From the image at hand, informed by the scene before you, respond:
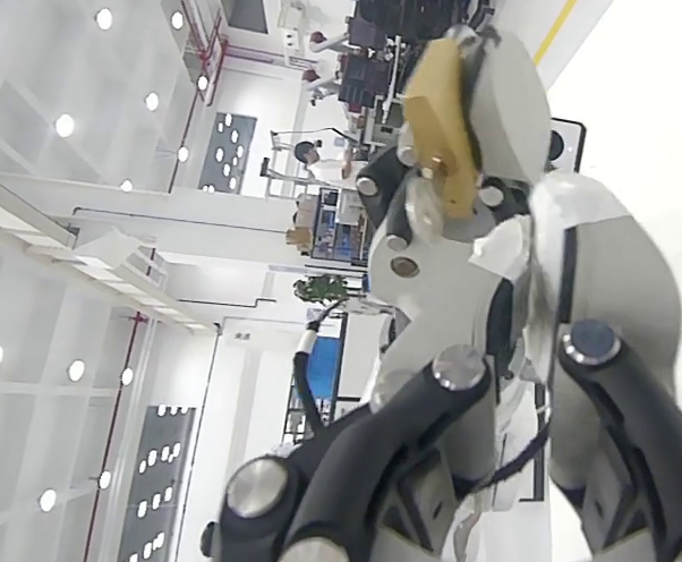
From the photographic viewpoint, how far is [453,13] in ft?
14.62

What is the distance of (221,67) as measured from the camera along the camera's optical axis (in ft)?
22.23

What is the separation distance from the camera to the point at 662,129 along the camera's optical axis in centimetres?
38.9

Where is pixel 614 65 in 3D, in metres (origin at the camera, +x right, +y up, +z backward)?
(0.274, 0.220, -0.481)

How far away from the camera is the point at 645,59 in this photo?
16.61 inches

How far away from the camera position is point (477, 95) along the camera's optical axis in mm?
160

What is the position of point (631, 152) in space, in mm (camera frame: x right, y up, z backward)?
(265, 118, -442)

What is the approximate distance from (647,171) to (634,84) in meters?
0.09

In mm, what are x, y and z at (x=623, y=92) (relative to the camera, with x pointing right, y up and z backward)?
(270, 183, -460)

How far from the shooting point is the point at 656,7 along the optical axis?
0.40m

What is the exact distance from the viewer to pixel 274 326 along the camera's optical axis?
6.67 m

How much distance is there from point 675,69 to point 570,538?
465 millimetres

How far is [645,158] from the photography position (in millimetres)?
418

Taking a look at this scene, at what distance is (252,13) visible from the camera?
663.8 centimetres
